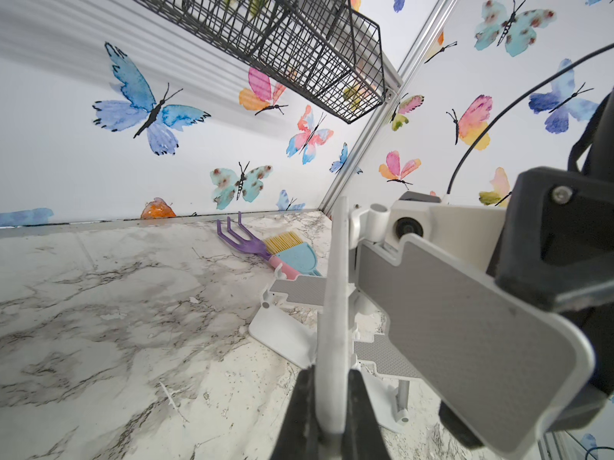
How far back from the surface at (x=78, y=153) is the purple rake located at (x=245, y=243) along the optical axis?
Answer: Roughly 16 cm.
Where in the image can you see the blue brush?
Answer: (x=298, y=254)
So which is further, the surface at (x=283, y=407) or the surface at (x=185, y=96)?
Answer: The surface at (x=185, y=96).
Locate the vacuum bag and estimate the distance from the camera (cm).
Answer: I don't see any vacuum bag in this image.
